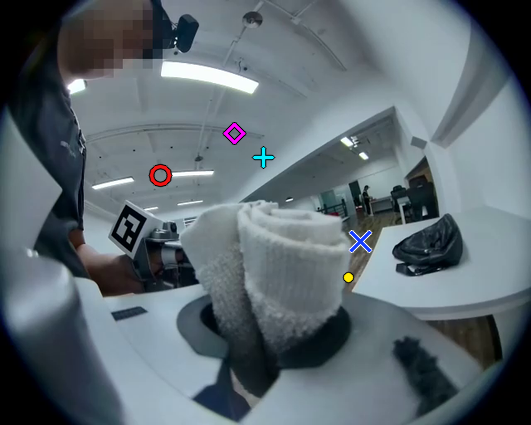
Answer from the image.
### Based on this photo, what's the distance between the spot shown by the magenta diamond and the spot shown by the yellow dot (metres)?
3.8

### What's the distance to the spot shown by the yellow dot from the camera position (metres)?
1.5

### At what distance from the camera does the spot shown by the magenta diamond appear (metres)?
2.8

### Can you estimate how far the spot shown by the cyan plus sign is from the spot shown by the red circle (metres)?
4.0

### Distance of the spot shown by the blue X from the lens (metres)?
2.7

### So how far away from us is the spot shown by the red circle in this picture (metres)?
3.8

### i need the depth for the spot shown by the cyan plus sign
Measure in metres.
3.4

